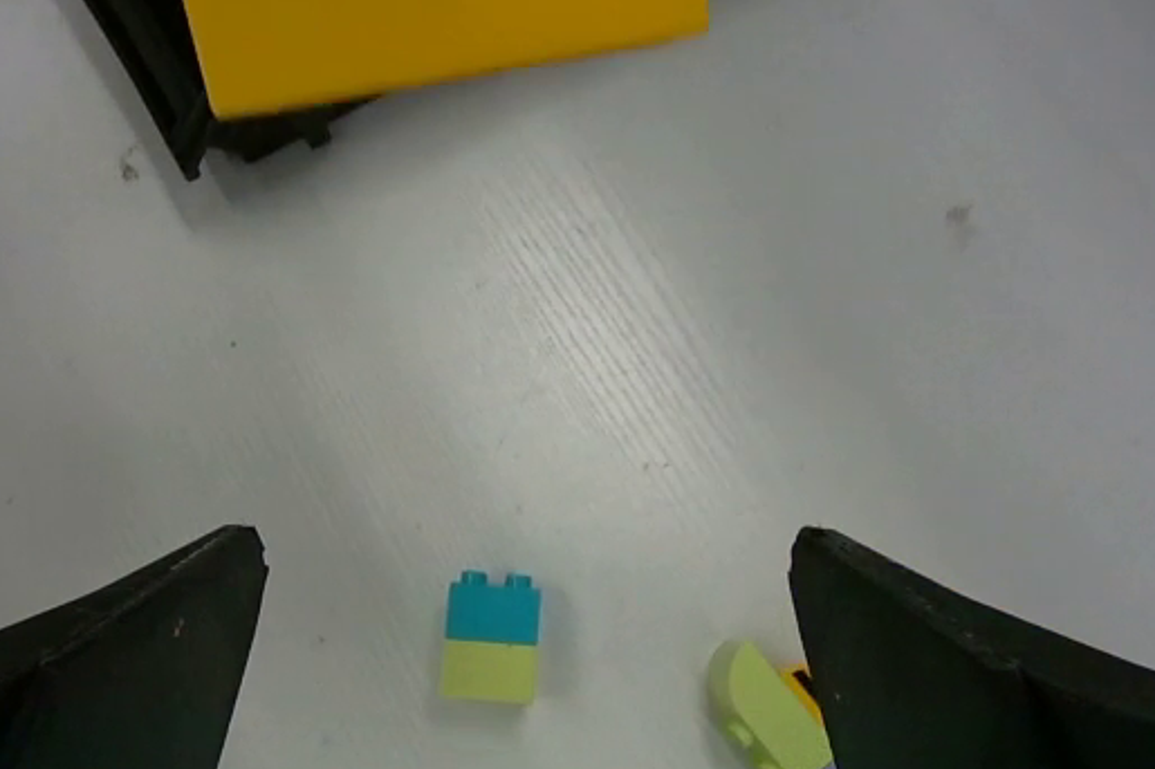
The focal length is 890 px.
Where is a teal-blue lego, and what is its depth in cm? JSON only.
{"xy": [487, 615], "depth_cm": 29.9}
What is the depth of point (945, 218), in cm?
37.8
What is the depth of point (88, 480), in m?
0.337
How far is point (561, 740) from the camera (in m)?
0.318
